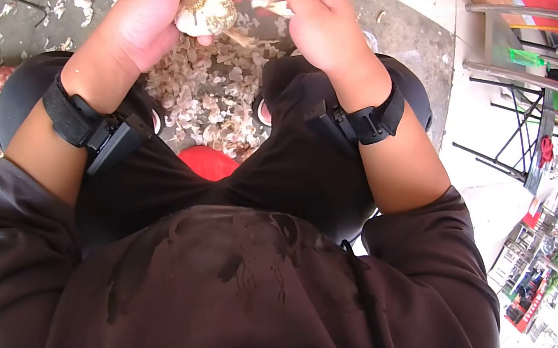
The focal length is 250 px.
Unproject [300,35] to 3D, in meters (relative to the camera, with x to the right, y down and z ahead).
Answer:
(0.017, -0.104, 0.170)

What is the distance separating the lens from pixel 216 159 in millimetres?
686

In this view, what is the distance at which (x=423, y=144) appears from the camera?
0.793ft

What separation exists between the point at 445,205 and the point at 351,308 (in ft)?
0.62

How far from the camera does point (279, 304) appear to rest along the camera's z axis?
0.15 m

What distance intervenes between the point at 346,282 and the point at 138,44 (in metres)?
0.25

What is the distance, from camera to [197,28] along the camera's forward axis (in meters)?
0.17

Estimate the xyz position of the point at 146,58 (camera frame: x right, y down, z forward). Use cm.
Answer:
(-10.7, -9.5, 17.1)

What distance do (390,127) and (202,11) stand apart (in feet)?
0.61

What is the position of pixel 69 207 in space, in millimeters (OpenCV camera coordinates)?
(-201, 33, 180)

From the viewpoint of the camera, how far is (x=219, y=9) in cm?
16.3

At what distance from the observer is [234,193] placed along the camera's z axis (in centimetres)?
38.9

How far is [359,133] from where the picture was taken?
0.23 meters

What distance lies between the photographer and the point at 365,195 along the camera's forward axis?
0.34 m

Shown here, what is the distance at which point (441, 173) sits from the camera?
260 millimetres
